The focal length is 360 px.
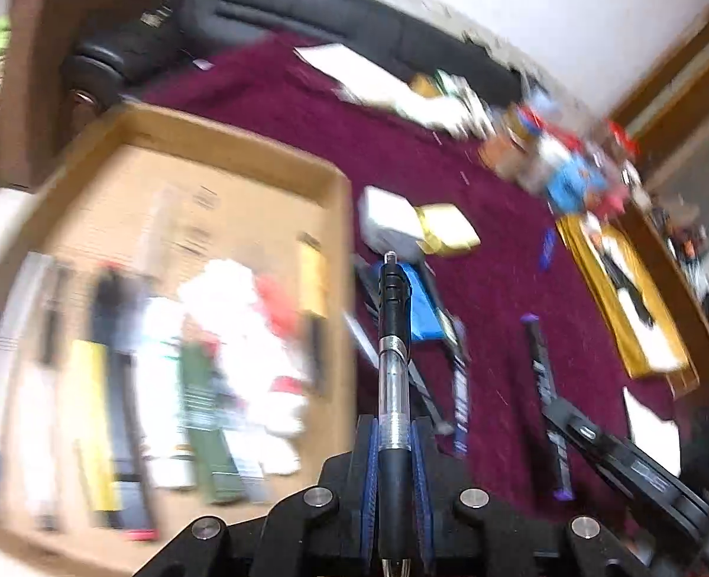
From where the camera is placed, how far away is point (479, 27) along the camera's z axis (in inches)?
53.81

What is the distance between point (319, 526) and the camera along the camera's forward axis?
0.220ft

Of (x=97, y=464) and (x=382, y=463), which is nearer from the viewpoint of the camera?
(x=382, y=463)

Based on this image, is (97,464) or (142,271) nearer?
(97,464)

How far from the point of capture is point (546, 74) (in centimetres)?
148.7

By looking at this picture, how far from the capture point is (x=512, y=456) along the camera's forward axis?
0.806ft

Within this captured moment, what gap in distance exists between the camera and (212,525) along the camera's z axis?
62 millimetres

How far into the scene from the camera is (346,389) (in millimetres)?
174

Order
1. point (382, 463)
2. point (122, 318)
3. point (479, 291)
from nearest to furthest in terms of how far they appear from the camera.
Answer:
point (382, 463)
point (122, 318)
point (479, 291)

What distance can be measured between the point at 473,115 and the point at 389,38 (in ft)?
3.16

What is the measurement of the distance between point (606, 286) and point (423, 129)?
0.40 meters

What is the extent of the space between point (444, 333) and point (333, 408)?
0.14 m

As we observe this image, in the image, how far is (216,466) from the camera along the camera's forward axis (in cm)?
14.3

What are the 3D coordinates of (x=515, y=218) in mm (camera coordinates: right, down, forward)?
(249, -116, 525)

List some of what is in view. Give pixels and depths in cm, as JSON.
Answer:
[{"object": "cardboard box", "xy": [207, 159], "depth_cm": 27.9}]

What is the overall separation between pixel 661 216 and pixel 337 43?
156.0 centimetres

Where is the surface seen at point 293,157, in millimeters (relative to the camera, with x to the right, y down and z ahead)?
(-52, -109, 285)

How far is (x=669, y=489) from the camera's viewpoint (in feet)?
0.40
